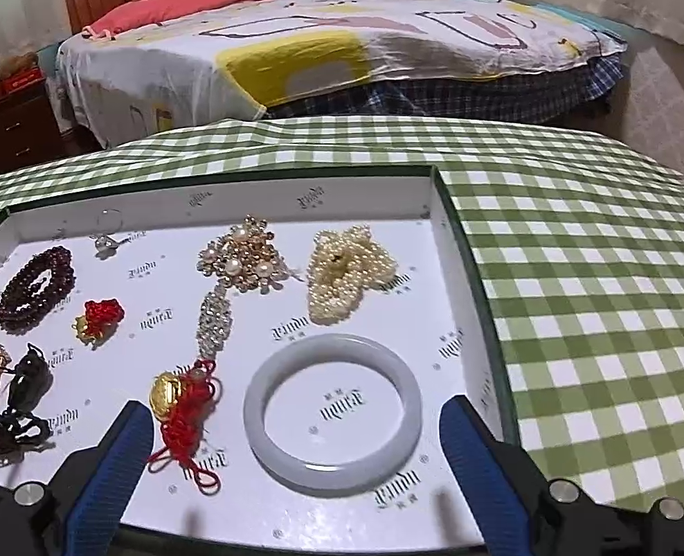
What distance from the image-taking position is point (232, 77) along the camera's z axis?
451 millimetres

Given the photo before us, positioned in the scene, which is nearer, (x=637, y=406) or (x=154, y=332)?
(x=637, y=406)

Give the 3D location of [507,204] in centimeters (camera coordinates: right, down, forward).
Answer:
(11.6, -5.1, 27.7)

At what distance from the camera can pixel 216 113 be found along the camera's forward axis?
18.65 inches

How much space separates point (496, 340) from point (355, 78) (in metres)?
0.504

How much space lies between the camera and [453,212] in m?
0.206

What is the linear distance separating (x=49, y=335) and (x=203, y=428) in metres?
0.119

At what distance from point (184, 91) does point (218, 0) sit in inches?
64.15

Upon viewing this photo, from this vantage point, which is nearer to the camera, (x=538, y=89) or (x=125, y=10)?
(x=538, y=89)

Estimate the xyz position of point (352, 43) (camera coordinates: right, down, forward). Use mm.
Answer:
(22, -325, 524)

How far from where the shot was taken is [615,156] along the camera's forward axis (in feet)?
1.297

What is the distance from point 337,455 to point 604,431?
11.4 cm

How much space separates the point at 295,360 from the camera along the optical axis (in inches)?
6.88

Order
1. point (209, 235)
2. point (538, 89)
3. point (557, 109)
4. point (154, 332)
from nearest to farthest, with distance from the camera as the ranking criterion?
point (154, 332) < point (209, 235) < point (538, 89) < point (557, 109)

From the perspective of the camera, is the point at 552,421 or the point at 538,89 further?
the point at 538,89

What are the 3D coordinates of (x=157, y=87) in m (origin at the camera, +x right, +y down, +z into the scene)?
(-0.294, -0.318, 0.599)

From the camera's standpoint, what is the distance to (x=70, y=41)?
5.094 ft

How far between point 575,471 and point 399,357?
88 mm

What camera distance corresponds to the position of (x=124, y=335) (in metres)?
0.195

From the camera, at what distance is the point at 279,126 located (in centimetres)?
44.3

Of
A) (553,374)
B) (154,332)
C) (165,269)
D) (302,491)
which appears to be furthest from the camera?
(165,269)

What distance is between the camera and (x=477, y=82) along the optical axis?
710mm

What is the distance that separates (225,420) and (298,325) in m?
0.058
